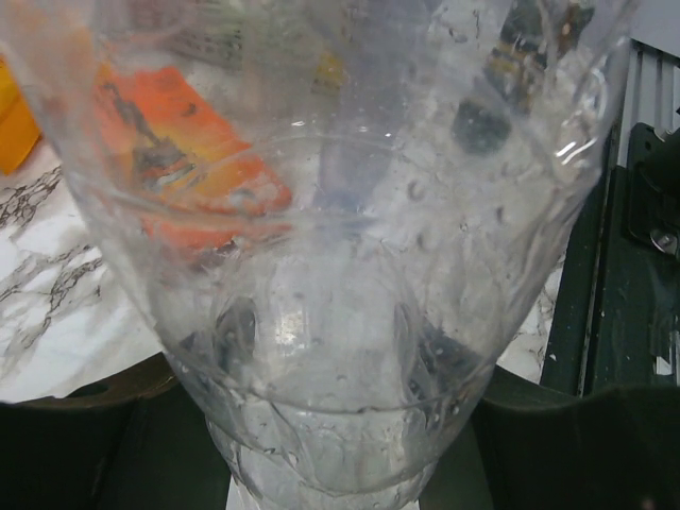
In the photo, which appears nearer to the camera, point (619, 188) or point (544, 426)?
point (544, 426)

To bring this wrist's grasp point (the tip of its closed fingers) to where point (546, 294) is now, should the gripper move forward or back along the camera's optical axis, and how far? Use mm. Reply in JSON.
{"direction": "forward", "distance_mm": 184}

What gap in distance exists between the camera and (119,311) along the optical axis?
260mm

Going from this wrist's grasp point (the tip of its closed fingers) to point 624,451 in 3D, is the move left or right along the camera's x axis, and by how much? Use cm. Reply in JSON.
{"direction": "right", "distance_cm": 2.9}

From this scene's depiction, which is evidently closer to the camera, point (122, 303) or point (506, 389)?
point (506, 389)

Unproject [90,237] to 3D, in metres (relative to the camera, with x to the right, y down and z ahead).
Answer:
(-0.173, -0.016, 0.284)

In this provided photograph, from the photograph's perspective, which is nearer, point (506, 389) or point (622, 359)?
point (506, 389)

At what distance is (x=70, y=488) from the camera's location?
54mm

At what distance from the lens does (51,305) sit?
0.834 feet

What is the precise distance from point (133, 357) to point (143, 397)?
204 mm

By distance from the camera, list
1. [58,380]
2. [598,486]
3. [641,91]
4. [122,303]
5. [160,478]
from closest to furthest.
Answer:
[598,486] < [160,478] < [58,380] < [122,303] < [641,91]

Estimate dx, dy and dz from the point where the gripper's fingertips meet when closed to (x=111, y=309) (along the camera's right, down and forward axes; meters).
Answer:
(-0.140, 0.012, 0.111)

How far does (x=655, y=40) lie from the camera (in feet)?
1.965

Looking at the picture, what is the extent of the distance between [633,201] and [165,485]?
0.476 m

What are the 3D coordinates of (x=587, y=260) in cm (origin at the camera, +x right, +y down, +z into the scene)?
(21.8, 0.1, 36.9)

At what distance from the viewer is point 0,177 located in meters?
0.296

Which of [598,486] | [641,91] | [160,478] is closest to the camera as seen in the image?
[598,486]

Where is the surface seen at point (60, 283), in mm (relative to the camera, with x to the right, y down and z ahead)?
(-181, 15, 263)

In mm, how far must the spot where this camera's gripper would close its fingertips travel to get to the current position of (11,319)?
215

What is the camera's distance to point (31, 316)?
0.816 ft

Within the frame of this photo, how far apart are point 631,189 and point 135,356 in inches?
18.58

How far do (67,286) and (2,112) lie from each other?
128 millimetres

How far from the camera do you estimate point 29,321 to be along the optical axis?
0.247m

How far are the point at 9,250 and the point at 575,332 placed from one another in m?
0.411

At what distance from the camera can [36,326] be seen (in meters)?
0.246

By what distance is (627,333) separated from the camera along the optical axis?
0.330 metres

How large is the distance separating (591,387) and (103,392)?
326 millimetres
